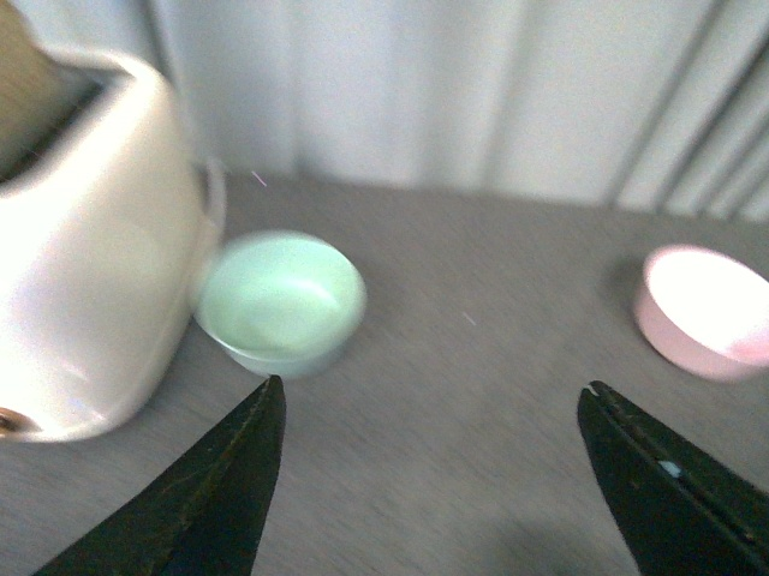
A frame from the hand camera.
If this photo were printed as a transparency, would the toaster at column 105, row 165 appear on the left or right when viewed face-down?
right

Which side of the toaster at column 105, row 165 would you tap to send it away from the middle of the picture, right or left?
right

